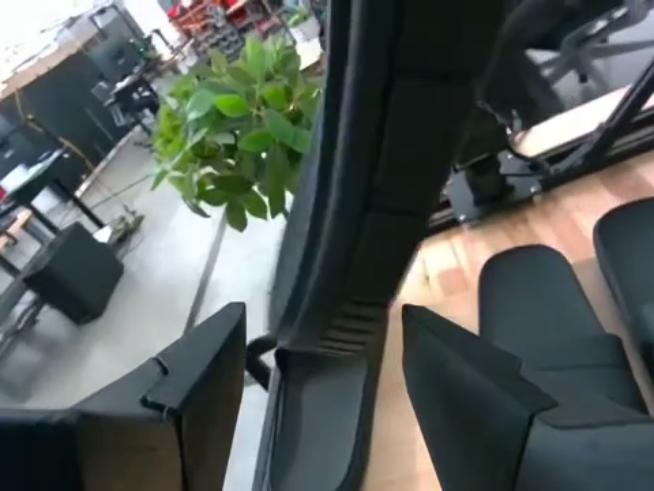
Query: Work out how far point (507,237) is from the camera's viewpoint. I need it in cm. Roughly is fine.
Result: Looks like 67 cm.
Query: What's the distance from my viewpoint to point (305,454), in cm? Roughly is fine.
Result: That's 55 cm.
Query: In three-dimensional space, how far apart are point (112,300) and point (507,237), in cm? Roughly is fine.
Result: Close to 334 cm.
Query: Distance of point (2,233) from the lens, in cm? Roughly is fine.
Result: Roughly 311 cm from the viewpoint.
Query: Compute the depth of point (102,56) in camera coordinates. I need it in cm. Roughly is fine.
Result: The depth is 462 cm.
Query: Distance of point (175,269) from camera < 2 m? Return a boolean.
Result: false
